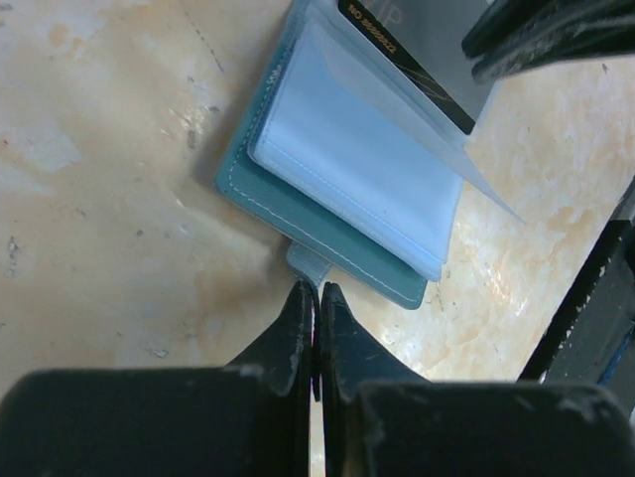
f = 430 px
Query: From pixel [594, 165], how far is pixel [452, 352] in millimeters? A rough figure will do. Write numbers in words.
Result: One hundred sixty-six millimetres
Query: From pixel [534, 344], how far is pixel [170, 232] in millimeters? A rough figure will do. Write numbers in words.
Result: Two hundred twenty-five millimetres
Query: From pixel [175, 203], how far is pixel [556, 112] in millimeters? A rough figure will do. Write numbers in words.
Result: Two hundred twenty-seven millimetres
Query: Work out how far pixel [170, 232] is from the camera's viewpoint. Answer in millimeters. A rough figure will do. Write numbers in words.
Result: One hundred forty-one millimetres
